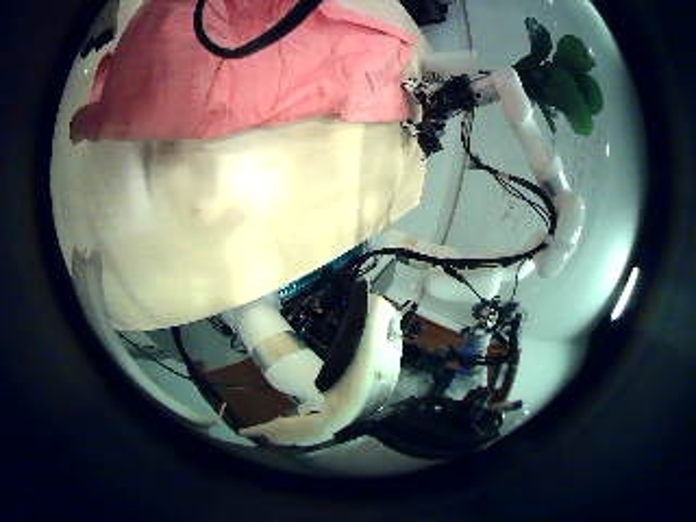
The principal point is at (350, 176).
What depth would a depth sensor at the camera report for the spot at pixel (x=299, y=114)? 18.2 centimetres
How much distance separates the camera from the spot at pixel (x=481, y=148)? 91.8 centimetres
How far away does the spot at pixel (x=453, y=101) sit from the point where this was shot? 33.7 centimetres
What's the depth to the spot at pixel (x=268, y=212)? 22.7 centimetres
